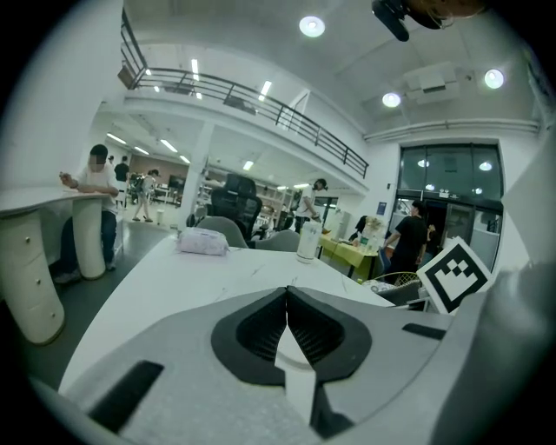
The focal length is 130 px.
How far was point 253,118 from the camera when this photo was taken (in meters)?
2.533

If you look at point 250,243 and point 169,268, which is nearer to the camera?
point 169,268

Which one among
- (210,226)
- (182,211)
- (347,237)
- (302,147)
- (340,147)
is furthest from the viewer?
(347,237)

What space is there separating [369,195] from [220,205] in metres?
5.612

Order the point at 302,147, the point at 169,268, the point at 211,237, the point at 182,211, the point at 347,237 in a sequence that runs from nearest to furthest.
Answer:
the point at 169,268 → the point at 211,237 → the point at 182,211 → the point at 302,147 → the point at 347,237

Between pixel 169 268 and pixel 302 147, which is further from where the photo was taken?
pixel 302 147

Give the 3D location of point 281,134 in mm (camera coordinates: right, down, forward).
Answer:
(19, -2193, 2896)

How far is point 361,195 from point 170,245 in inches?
243.92

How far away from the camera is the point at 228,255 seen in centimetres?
46.8

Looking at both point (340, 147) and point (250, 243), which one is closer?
point (250, 243)

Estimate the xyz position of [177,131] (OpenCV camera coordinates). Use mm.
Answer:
(-3034, -2677, 2798)

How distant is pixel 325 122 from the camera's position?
12.426 ft

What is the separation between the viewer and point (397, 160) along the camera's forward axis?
3797 millimetres

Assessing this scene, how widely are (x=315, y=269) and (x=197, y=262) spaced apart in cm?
46.7

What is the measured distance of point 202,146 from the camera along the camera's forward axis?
2.336 meters

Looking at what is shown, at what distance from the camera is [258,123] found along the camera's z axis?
8.565 feet

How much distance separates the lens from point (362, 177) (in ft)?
16.168

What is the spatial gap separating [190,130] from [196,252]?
409.8 cm

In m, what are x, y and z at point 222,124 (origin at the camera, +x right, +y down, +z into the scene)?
(-1.296, -2.183, 2.385)

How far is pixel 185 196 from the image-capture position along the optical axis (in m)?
2.388

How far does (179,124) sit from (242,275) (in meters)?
4.172

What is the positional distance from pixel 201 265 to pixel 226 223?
0.616m

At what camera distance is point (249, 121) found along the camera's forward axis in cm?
251.7
